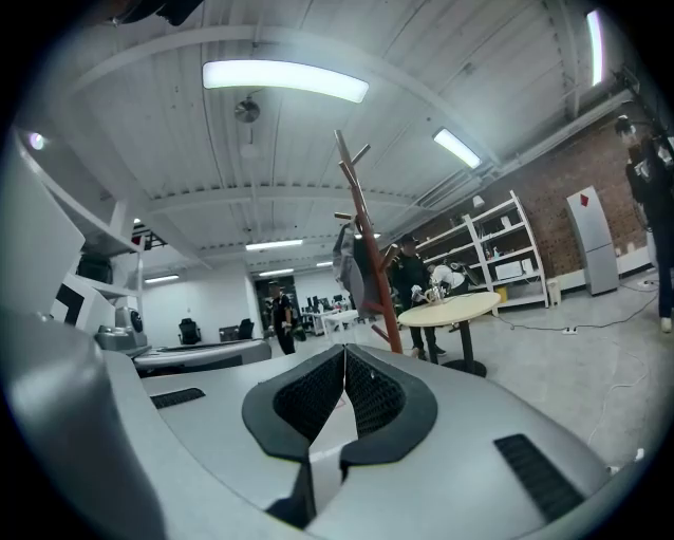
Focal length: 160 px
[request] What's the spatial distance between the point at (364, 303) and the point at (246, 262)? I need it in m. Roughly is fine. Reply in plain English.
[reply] The point at (246, 262) lies at a distance from the point at (364, 303) of about 5.3m.
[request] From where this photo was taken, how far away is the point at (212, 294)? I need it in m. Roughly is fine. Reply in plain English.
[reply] From the viewpoint of this photo, the point at (212, 294) is 4.0m away.
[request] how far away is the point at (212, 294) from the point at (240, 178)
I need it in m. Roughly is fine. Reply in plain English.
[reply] The vector from the point at (240, 178) to the point at (212, 294) has a length of 3.8m.
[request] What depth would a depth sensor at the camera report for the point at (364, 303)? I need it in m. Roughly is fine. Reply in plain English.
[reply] Relative to the camera, the point at (364, 303) sits at a depth of 0.4m.
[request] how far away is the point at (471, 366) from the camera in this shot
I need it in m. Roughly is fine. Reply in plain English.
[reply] The point at (471, 366) has a depth from the camera of 1.0m.
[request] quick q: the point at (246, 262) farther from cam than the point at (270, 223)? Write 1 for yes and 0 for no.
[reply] 1
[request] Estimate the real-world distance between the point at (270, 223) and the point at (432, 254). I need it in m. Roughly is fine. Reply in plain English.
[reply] The actual distance between the point at (270, 223) and the point at (432, 254) is close to 3.8m.
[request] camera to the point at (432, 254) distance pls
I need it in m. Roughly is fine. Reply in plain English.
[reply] The point at (432, 254) has a depth from the camera of 3.6m.
